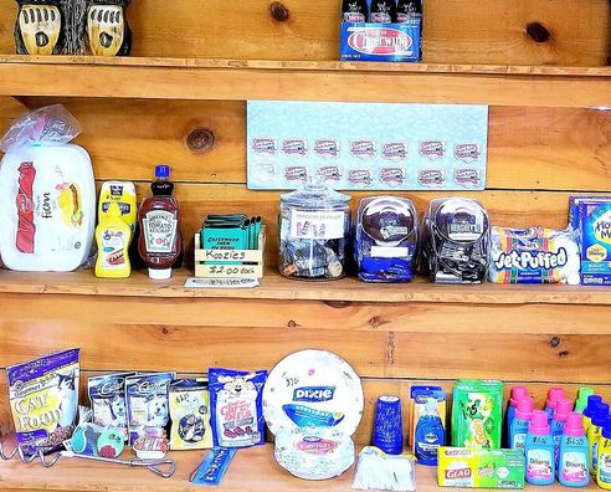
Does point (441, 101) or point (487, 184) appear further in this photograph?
point (487, 184)

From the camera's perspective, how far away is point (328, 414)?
6.44 ft

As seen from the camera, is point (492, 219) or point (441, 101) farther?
point (492, 219)

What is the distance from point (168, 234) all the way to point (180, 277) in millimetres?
99

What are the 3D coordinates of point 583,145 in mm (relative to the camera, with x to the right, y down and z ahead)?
(633, -230, 2032)

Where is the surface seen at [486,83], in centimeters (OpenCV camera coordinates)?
(35, -31, 170)

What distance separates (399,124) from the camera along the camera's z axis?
1994mm

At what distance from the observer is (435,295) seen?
1.78m

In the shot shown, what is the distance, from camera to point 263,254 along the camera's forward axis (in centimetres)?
198

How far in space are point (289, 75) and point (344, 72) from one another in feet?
0.35

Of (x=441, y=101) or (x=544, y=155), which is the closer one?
(x=441, y=101)

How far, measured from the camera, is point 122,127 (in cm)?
201

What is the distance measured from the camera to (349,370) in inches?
80.6

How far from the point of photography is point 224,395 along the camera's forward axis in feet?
6.55

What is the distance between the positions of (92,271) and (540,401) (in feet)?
3.55

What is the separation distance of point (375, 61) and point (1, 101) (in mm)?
871

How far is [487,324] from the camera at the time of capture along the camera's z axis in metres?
1.81

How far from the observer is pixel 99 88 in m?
1.69

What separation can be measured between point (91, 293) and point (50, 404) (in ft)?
1.07

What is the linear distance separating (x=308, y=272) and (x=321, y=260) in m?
0.04

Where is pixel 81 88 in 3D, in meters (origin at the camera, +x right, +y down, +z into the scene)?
(-0.44, -0.31, 1.69)
